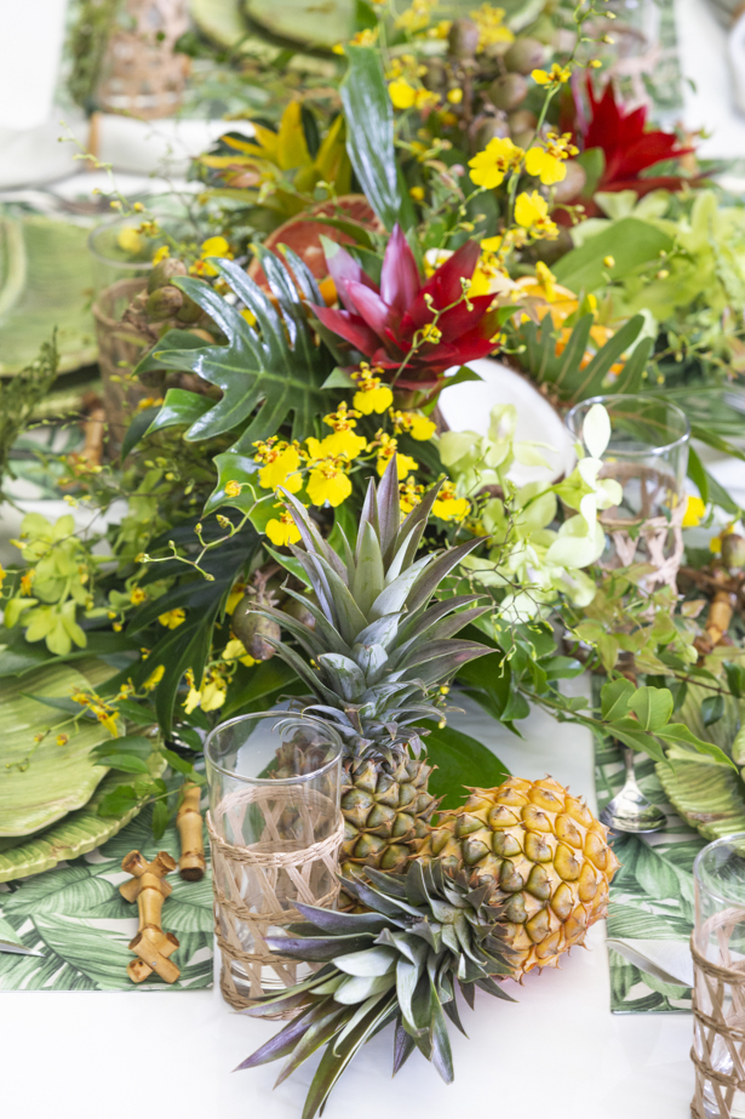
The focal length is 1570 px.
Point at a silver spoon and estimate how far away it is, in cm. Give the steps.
Position in the image: (631, 806)
Opposite edges: (624, 748), (637, 834)
Size in pixels = √((637 - 624)² + (834 - 748)²) = 87 px
True size ≈ 5.3 cm
Distance from the camera = focal length × true size / size in pixels = 1570 × 5.3 / 87 = 95.6 cm
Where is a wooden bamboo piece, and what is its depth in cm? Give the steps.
Position in the image: (149, 917)
Opposite edges: (138, 851), (161, 978)
Size in pixels = √((161 - 138)² + (978 - 851)²) = 129 px
True size ≈ 7.3 cm
Distance from the camera = focal length × true size / size in pixels = 1570 × 7.3 / 129 = 88.8 cm
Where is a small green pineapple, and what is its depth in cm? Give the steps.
Position in the image: (380, 664)
Opposite edges: (384, 868), (391, 461)
Size in pixels = √((391 - 384)² + (868 - 461)²) = 407 px
True size ≈ 22.2 cm
Distance from the camera = focal length × true size / size in pixels = 1570 × 22.2 / 407 = 85.6 cm
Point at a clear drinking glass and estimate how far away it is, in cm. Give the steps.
Position in the image: (270, 838)
Opposite edges: (248, 1003), (282, 712)
Size in pixels = √((282 - 248)² + (1003 - 712)²) = 293 px
True size ≈ 15.5 cm
Distance from the camera = focal length × true size / size in pixels = 1570 × 15.5 / 293 = 83.1 cm
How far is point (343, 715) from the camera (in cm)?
84.8
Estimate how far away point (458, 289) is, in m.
1.01
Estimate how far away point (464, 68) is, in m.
1.40
